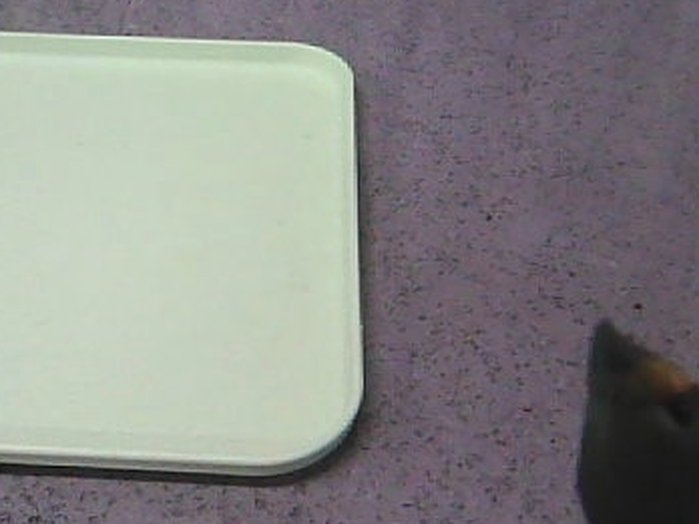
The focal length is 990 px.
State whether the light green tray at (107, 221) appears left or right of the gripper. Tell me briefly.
I'd say left.
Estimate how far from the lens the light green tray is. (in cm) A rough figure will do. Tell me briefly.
About 42 centimetres from the camera.
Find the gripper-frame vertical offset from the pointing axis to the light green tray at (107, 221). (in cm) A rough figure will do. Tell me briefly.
It's 10 centimetres down in the gripper's frame.
